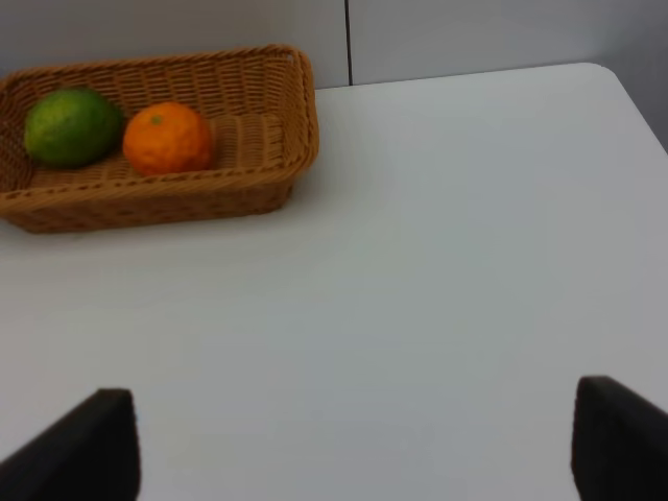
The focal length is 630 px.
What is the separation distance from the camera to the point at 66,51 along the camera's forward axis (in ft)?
1.977

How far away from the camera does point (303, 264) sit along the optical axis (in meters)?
0.493

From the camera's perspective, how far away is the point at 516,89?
2.051 feet

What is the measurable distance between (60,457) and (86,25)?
578 mm

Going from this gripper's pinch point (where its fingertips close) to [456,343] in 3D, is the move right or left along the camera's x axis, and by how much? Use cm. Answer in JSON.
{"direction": "right", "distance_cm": 8.0}

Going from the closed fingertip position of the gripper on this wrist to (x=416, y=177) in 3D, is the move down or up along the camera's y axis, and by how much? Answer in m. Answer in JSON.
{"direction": "up", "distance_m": 0.098}

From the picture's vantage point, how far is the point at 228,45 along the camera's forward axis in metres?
0.607

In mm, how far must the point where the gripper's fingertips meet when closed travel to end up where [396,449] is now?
282

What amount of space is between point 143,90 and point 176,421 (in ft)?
1.074

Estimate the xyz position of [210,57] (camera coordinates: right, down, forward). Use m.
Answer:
(-0.113, -0.180, 0.579)

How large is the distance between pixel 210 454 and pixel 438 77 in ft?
1.443

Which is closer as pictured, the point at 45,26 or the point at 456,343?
the point at 456,343

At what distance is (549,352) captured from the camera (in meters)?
0.424

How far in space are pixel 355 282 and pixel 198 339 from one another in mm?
123

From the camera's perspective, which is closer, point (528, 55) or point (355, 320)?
point (355, 320)

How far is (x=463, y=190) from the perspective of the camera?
1.760 ft

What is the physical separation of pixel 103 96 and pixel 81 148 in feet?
0.235

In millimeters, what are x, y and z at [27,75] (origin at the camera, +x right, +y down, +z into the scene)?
(-272, -159, 566)

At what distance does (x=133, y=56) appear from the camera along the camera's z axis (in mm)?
611

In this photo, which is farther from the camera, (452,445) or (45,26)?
(45,26)

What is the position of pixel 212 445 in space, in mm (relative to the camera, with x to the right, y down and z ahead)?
(-76, 120, 398)

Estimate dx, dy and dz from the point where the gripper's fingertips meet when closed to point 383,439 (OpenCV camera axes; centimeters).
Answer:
(2.6, 8.4, 27.1)

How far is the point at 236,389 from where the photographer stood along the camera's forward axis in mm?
423

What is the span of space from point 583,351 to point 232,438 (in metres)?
0.238

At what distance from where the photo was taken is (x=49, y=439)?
9.6cm
